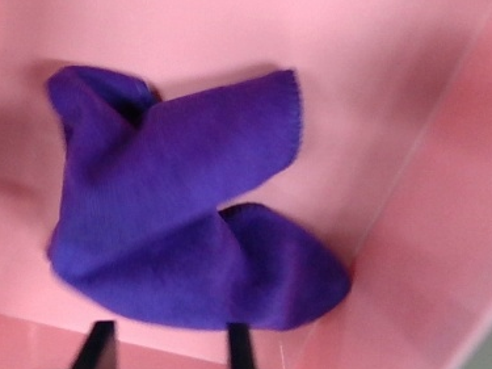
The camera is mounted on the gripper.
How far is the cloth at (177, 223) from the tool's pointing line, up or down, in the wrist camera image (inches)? 0.9 inches up.
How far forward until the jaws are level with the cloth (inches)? 3.3 inches.
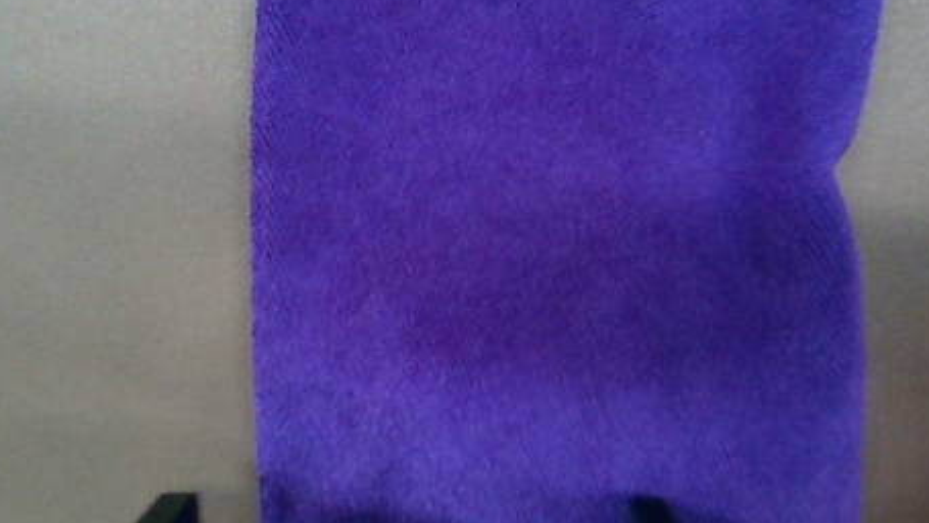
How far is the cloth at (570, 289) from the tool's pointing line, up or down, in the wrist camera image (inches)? 2.0 inches up.
